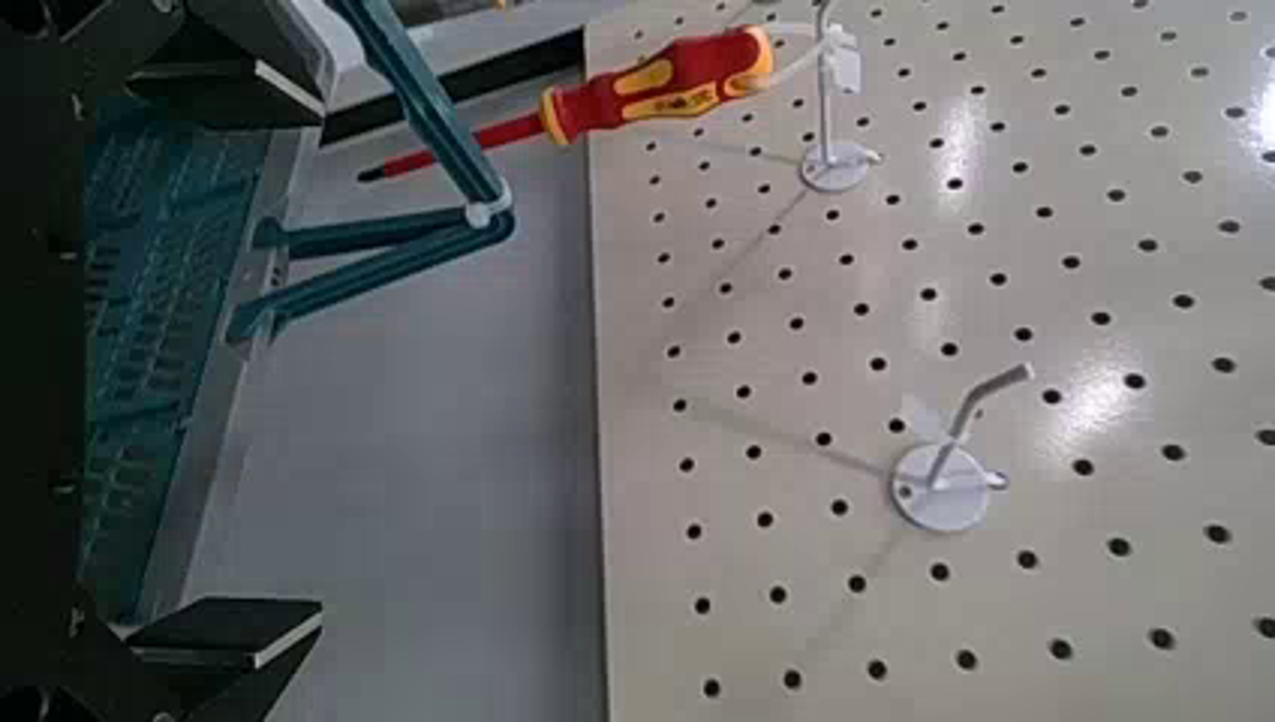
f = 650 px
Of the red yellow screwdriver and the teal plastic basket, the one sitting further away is the teal plastic basket.
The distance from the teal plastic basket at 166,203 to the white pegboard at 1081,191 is 42 cm.
